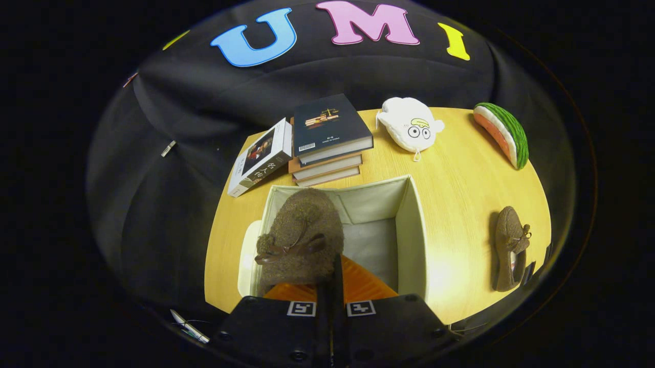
Which one is closer to the lens, the spot at <354, 189> or the spot at <273, 116>, in this image? The spot at <354, 189>, I think.
the open cream fabric storage box at <409, 230> vs the white plush toy at <409, 128>, which is further away The white plush toy sits farther back.
Estimate depth: the spot at <355, 169>. The camera is 16.0 inches from the spot at <355, 169>.
